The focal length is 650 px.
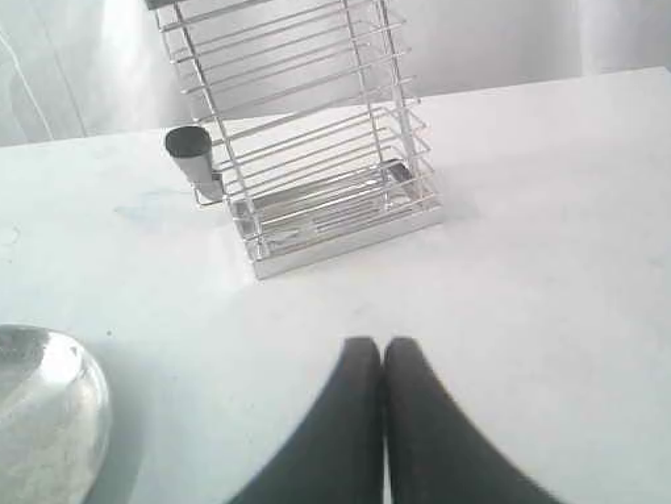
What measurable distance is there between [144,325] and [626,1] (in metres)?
0.59

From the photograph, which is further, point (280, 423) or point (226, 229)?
point (226, 229)

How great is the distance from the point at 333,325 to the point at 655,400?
187 mm

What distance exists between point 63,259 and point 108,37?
372 millimetres

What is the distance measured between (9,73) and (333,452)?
904mm

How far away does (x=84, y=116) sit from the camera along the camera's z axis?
863 millimetres

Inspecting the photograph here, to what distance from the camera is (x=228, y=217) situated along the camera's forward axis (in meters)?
0.56

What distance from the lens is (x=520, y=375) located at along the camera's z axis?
1.166 feet

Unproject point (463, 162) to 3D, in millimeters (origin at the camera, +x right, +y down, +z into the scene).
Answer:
(116, -81, 578)

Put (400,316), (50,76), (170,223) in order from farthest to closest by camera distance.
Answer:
(50,76)
(170,223)
(400,316)

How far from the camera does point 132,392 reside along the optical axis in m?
0.39

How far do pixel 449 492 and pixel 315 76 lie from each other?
73.4 cm

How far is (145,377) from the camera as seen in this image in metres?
0.40

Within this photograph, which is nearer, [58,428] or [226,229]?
[58,428]

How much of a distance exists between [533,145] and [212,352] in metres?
0.35

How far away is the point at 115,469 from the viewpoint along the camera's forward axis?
13.69 inches

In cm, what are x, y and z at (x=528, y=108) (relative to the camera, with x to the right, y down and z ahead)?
(20.1, -14.9, 66.1)

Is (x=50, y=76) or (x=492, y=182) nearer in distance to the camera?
(x=492, y=182)

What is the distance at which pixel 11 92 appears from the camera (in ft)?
2.82

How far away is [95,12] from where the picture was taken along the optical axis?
2.543 ft

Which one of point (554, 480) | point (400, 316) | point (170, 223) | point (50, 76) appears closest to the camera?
point (554, 480)

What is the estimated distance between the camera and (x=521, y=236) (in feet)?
1.53

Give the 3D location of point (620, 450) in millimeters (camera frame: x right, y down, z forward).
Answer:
(134, 93, 306)
